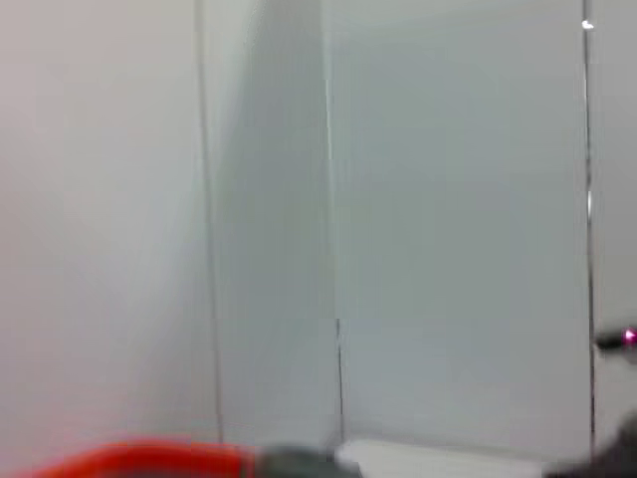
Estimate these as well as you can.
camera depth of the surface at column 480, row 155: 93.4 cm
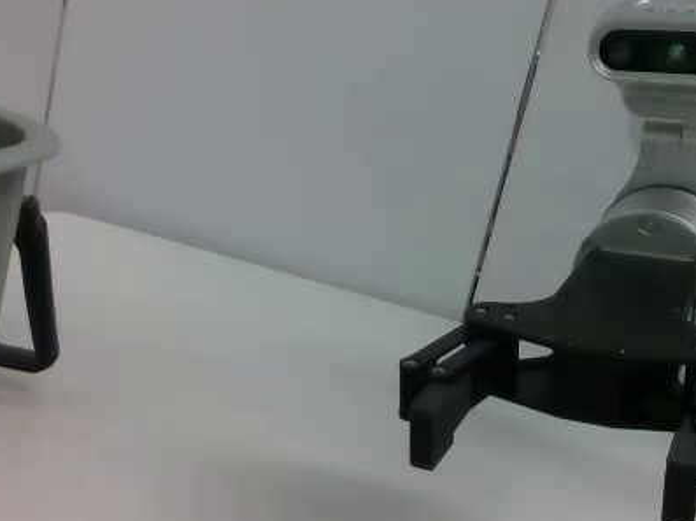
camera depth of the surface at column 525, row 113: 87.1 cm
